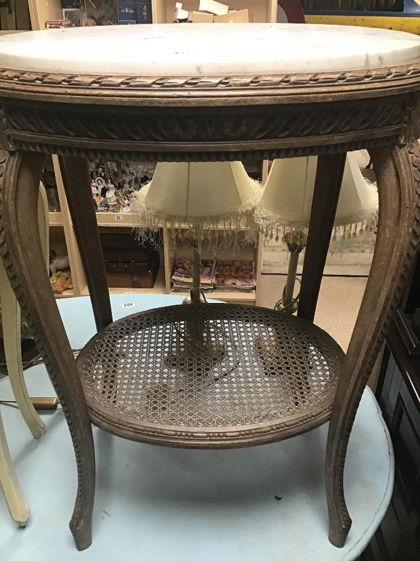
length the oval cane webbing shelf at (209, 376) please
In metres, please. Use a full sentence. Taking its longest dimension, the oval cane webbing shelf at (209, 376) measures about 0.52 metres.
Hey, how wide's the carved wooden leg at (87, 235) (metres)? Use a full sentence. The carved wooden leg at (87, 235) is approximately 0.05 metres in width.
what is distance of the carved wooden leg at (87, 235) to the camera
In metres, please. Use a full sentence. As far as I can tell, the carved wooden leg at (87, 235) is 1.45 metres from the camera.
